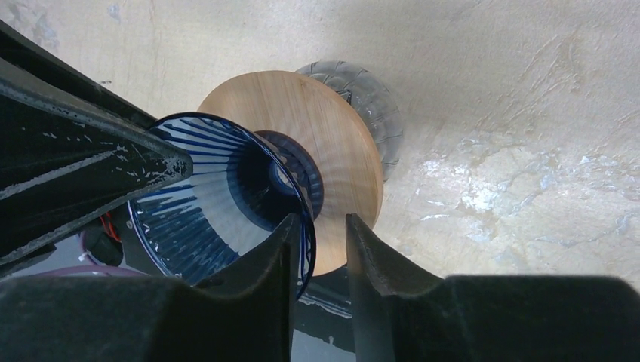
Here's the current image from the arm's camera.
### Estimate how far from the lens point 614,84 is.
1: 0.107 metres
2: 0.354 metres
3: 0.059 metres
4: 0.195 metres
4: 0.195 metres

### Could you estimate how far point 450,210 is from the camera?
1: 0.260 metres
2: 0.465 metres
1: 0.260 metres

### What's the camera's distance to point 282,121?
1: 0.166 metres
2: 0.739 metres
3: 0.350 metres
1: 0.166 metres

### Point 166,81 or point 8,221: which one is farther away from the camera?
1: point 8,221
2: point 166,81
2: point 166,81

### So how far away from us is point 260,32 in this picture?
1: 1.176 metres
2: 0.560 metres
3: 0.127 metres
4: 0.267 metres
4: 0.267 metres

### How far from the camera would you say point 204,179 is?
1: 0.279 metres
2: 0.173 metres
3: 0.067 metres
4: 0.108 metres
2: 0.173 metres

